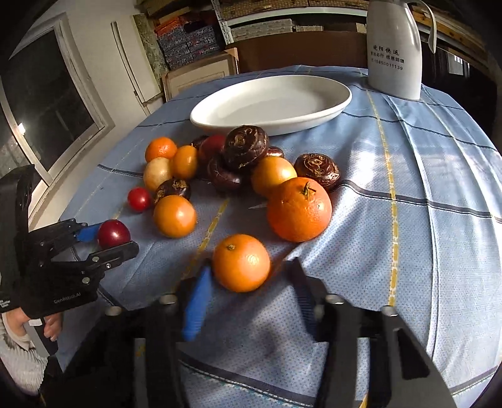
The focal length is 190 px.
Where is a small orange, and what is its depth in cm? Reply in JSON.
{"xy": [241, 260], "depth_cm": 10.6}
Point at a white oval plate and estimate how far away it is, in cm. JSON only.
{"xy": [283, 104], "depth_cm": 29.0}
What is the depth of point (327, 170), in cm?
15.2
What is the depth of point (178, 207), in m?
0.150
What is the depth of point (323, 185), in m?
0.152
